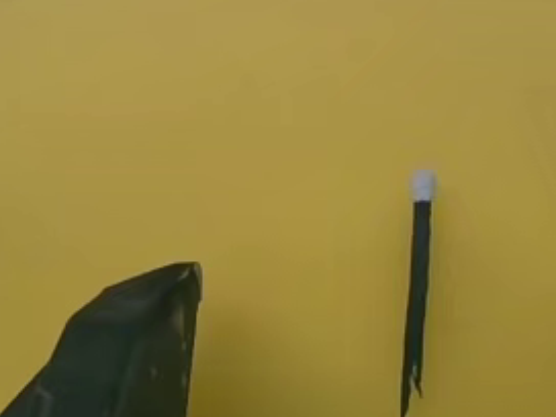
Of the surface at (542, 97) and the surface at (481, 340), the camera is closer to the surface at (481, 340).
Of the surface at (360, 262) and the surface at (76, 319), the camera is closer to the surface at (76, 319).
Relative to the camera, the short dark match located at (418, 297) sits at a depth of 11 centimetres.
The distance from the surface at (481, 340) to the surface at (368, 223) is 3 centimetres.
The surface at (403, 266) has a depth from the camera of 12 centimetres.
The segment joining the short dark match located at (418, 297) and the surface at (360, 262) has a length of 1 centimetre.
